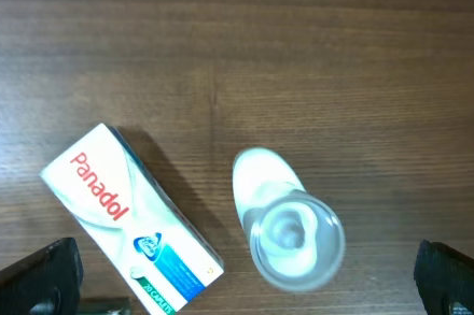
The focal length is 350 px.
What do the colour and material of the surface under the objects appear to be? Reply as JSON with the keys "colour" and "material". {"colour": "brown", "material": "wood"}
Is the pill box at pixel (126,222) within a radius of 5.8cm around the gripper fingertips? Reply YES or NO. NO
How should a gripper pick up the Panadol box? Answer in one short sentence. Grip it gently across its narrow width so the carton isn't crushed.
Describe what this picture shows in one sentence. A white Panadol box lies on a brown wooden surface beside a white bottle-like object with a rounded, translucent top, with dark gripper tips at the lower left and right edges.
